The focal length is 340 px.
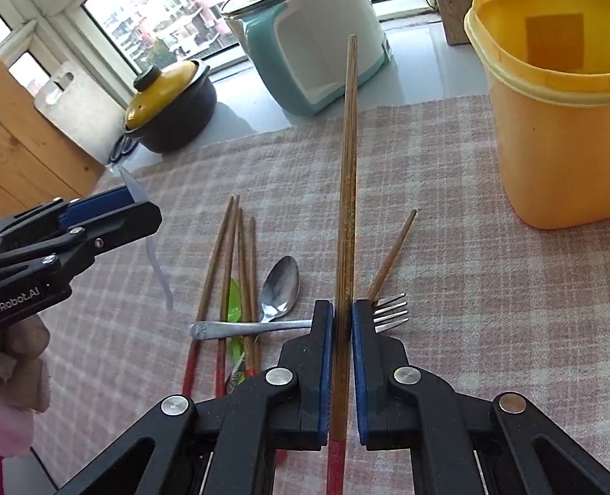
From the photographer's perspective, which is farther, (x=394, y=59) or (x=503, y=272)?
(x=394, y=59)

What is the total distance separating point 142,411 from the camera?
28.8 cm

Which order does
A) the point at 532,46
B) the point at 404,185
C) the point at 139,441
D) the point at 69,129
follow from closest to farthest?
the point at 139,441 → the point at 532,46 → the point at 404,185 → the point at 69,129

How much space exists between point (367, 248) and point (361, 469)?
0.167 metres

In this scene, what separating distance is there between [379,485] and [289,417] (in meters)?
0.161

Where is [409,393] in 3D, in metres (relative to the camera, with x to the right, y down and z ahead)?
(0.024, 0.035, 0.073)

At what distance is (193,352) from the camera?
0.946ft

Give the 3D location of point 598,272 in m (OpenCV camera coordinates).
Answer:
(0.198, 0.022, 0.166)

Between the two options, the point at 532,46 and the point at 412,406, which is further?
the point at 532,46

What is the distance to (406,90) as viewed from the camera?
33.3cm

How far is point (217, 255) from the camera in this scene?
1.097 feet

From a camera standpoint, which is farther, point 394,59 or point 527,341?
point 394,59

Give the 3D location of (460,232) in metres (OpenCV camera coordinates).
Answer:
(0.115, -0.010, 0.233)

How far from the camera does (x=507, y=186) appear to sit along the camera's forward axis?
0.211m

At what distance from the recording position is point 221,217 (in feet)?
1.185

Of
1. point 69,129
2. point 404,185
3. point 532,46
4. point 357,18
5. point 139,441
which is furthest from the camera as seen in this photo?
point 69,129

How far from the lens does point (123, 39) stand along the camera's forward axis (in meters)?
0.573

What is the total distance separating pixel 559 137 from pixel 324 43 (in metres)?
0.268

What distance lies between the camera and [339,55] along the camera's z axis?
32.4cm

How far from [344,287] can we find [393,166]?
19.2cm

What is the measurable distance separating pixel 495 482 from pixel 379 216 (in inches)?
9.21

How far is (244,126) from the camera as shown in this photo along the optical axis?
17.17 inches

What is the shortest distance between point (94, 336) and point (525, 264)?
47.9cm
